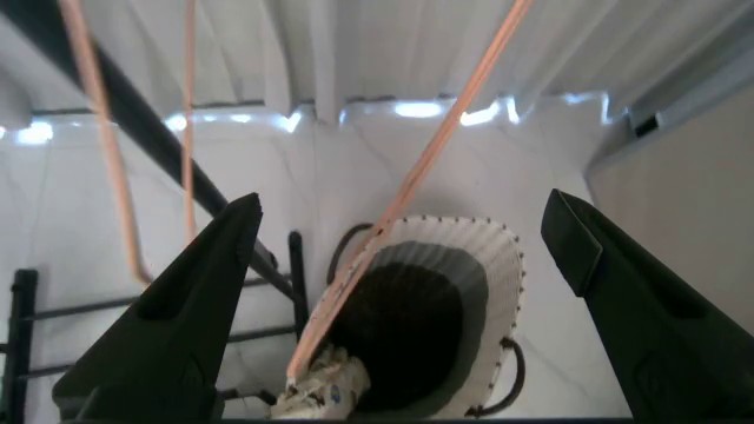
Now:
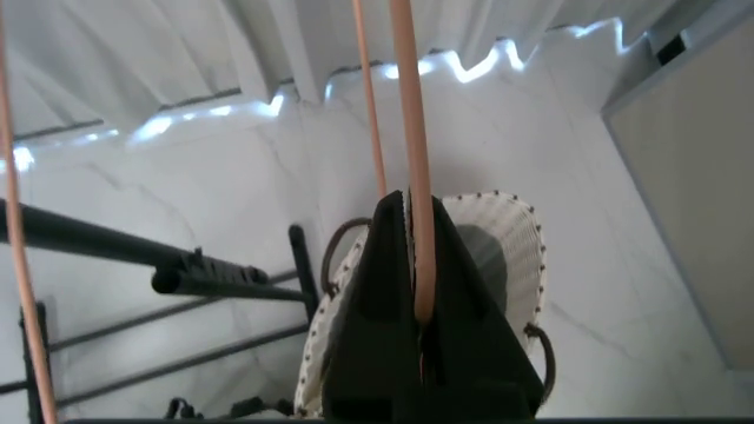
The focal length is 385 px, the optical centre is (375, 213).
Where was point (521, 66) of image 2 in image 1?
[517, 120]
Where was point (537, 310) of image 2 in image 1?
[513, 325]
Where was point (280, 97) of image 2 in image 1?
[298, 114]
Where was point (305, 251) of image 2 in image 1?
[301, 257]
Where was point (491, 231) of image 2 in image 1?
[478, 257]
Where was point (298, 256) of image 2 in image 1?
[294, 260]
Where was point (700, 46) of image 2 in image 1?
[669, 126]
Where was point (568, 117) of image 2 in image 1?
[554, 171]
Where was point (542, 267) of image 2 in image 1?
[521, 290]
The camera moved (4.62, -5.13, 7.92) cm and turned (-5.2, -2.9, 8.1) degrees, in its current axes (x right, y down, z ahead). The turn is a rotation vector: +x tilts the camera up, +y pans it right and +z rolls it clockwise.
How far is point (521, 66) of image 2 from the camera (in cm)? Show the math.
In image 1: (517, 120)
Lens distortion: small
Without the rotation = (517, 120) rotated by (5.2, 2.9, -8.1) degrees = (526, 58)
Shift in y = 58 - 66 = -8 px, too small to triangulate
Depth by eye: about 120.3 cm
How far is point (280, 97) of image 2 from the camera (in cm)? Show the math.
In image 1: (298, 114)
Lens distortion: small
Without the rotation = (298, 114) rotated by (5.2, 2.9, -8.1) degrees = (300, 88)
Shift in x = 300 - 280 = 20 px
Pixels from centre = 300 - 375 = -75 px
Depth = (focal length * move right - pixels from centre * move ahead) / shift = (385 * 4.62 - (-75) * 7.92) / 20 = (1778.7 - (-594)) / 20 = 2372.7 / 20 = 118.6 cm
